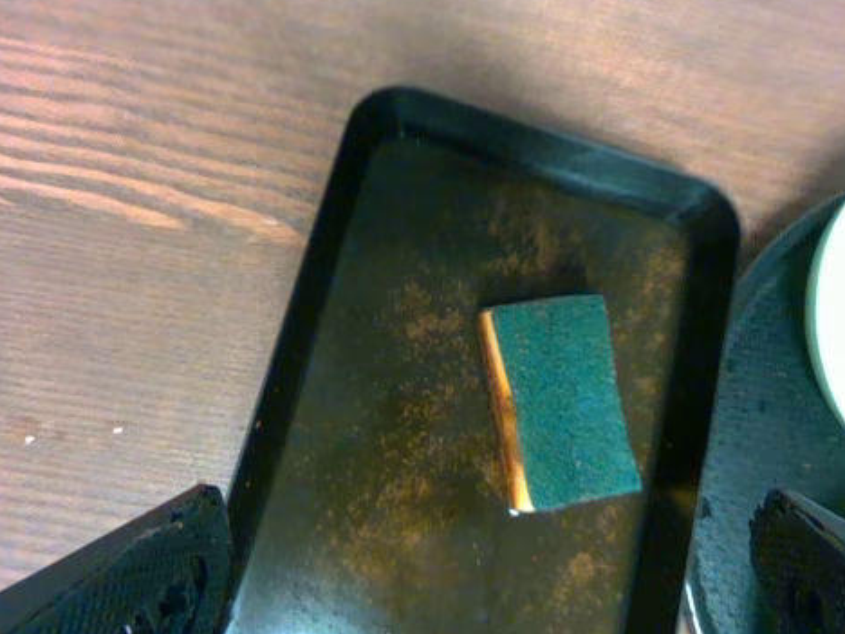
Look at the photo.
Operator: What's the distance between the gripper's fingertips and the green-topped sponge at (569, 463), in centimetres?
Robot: I'd put it at 15.8 cm.
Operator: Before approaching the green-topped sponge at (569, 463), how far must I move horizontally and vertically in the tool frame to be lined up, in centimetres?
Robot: Move 3.3 cm to the right and 9.3 cm down.
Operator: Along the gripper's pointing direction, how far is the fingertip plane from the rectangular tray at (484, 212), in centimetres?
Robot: The rectangular tray at (484, 212) is 21.4 cm ahead.
